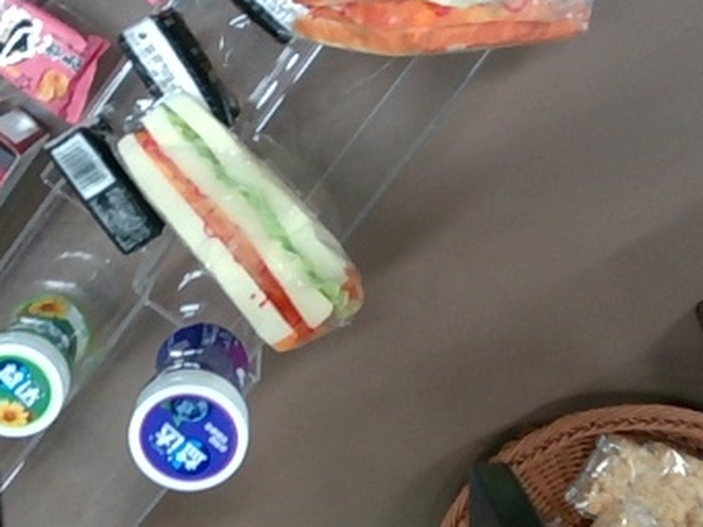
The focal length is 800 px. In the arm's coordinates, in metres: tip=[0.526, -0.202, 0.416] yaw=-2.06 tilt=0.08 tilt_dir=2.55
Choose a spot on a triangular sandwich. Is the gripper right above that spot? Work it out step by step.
Triangular sandwich: pixel (242, 222)
Where the gripper would land: (275, 221)
Offset right in the picture ≈ -0.015 m
Offset up in the picture ≈ -0.001 m
Picture right, in the arm's axes = (cos(yaw), sin(yaw)) = (cos(-2.06), sin(-2.06)) = (-0.470, -0.883)
Picture up, in the arm's axes = (-sin(yaw), cos(yaw)) = (0.883, -0.470)
Move = offset right · picture right + offset up · picture up = -0.015 · (-0.470, -0.883) + (-0.001) · (0.883, -0.470) = (0.006, 0.014) m
New position = tip + move = (0.526, -0.202) + (0.006, 0.014) = (0.532, -0.188) m
Length of the move = √(0.006² + 0.014²) = 0.015 m
Lined up (within 0.02 m)? 0.015 < 0.02, so yes
